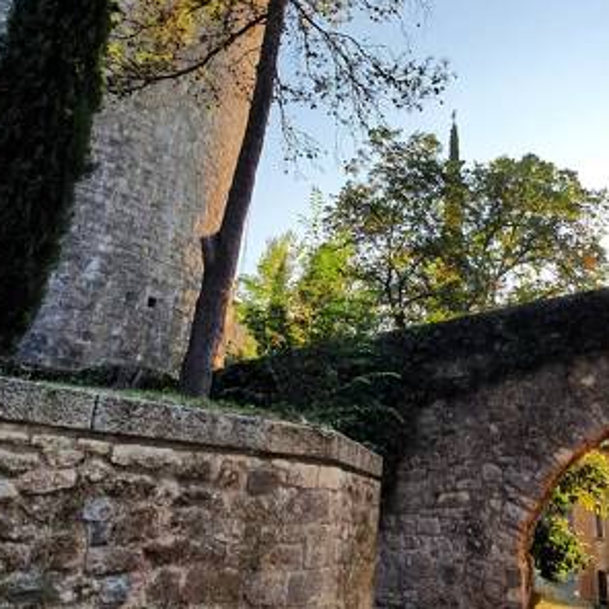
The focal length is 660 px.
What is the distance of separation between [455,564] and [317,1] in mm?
6685

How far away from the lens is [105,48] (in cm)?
748

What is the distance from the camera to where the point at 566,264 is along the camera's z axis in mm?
14835

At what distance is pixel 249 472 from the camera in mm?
3747

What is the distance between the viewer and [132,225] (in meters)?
12.3

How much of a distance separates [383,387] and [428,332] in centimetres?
86

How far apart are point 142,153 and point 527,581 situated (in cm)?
952

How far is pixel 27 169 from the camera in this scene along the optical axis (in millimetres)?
6949

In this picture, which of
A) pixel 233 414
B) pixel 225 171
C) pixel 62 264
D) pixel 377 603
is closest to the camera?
pixel 233 414

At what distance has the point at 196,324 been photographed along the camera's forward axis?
6.48 m

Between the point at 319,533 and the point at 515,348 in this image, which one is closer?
the point at 319,533

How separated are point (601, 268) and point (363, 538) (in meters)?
12.0

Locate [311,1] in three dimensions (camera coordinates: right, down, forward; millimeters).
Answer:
(107, -3727, 7961)

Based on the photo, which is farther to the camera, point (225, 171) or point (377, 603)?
point (225, 171)

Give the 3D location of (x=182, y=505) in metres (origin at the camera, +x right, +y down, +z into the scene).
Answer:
(-0.56, 0.96, 3.48)

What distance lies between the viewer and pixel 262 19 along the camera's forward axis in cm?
746

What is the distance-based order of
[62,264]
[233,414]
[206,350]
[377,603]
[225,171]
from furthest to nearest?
[225,171] > [62,264] > [377,603] > [206,350] > [233,414]

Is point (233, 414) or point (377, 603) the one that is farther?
point (377, 603)

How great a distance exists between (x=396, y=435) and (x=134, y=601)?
4844 millimetres

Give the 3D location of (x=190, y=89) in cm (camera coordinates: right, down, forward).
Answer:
(-196, -388, 1217)

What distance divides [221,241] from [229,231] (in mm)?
131

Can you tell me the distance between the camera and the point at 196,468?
3.55 metres

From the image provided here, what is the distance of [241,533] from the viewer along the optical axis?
145 inches
